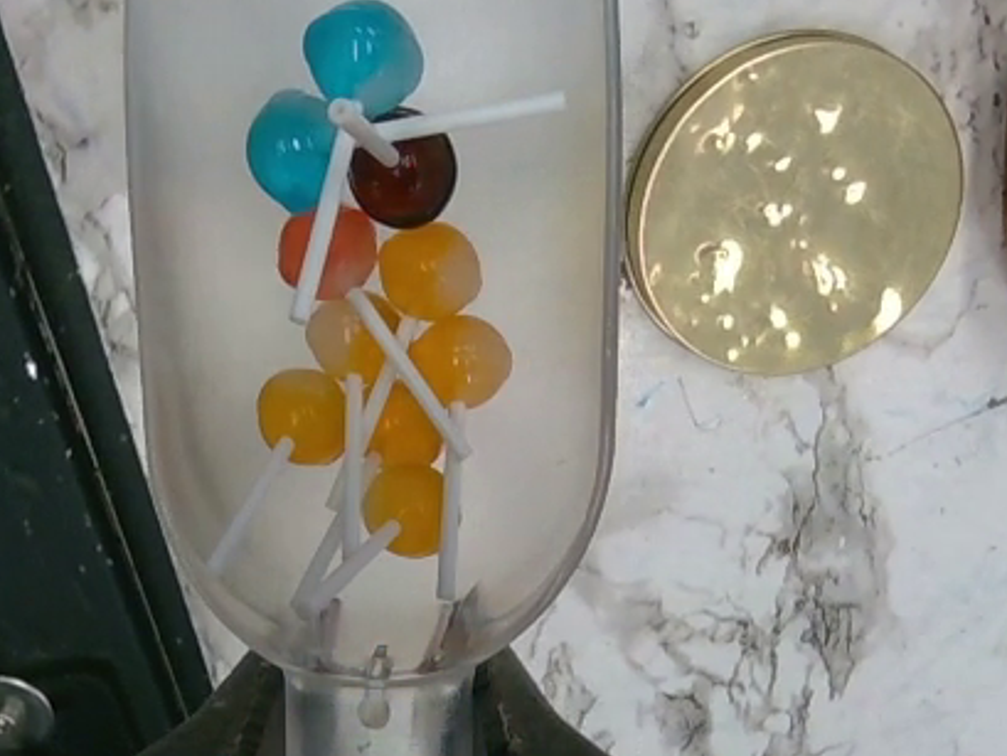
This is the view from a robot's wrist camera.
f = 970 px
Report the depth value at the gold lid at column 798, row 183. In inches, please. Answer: 9.4 in
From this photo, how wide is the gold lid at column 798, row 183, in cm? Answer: 8.4 cm
